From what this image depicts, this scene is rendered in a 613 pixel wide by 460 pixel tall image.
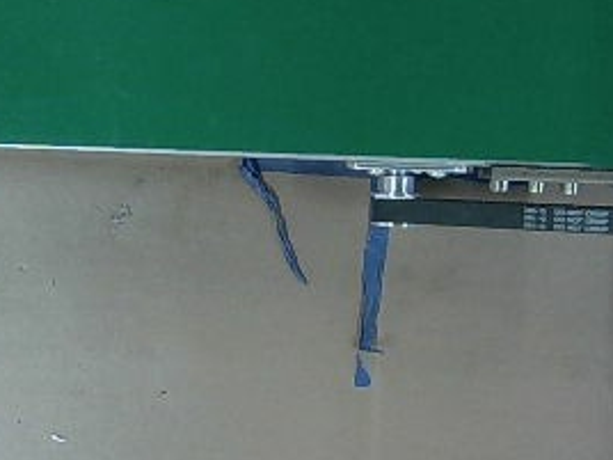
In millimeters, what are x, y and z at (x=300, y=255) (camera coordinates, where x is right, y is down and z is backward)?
(-3, 12, -489)

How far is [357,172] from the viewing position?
1.592 ft

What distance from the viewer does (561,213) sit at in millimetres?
427

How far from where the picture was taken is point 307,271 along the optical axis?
0.490 m

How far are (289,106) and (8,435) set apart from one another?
0.684 feet

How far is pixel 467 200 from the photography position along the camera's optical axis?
43.5cm

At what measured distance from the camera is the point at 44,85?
16.08 inches

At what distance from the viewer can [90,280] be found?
19.10 inches

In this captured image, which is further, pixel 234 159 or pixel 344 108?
pixel 234 159

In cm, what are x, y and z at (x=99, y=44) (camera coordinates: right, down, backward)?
(-8.0, -7.2, -40.9)

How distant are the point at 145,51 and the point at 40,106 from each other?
0.046 m

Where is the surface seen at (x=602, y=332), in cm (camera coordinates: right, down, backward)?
(13.7, 4.8, -49.8)

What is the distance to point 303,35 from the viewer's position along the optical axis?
0.412 meters

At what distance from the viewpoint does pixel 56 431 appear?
48.9cm

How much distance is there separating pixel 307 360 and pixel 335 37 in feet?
0.515

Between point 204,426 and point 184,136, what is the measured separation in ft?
0.496

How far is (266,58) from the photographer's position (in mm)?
412

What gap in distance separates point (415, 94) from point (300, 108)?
4.5cm

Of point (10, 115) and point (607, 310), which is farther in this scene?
point (607, 310)

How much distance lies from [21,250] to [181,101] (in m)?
0.124
